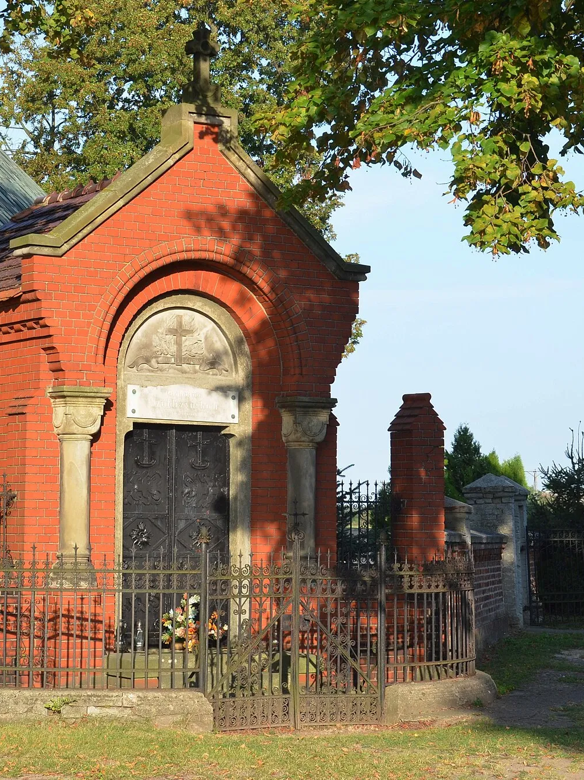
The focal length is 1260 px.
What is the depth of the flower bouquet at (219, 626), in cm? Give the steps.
Edges: (219, 610), (216, 646)
Physical size ~ 37.6 cm
Size in pixels = sqrt((219 - 216)**2 + (646 - 610)**2) = 36 px
Distance = focal length * physical size / size in pixels = 1260 * 37.6 / 36 = 1316.0 cm
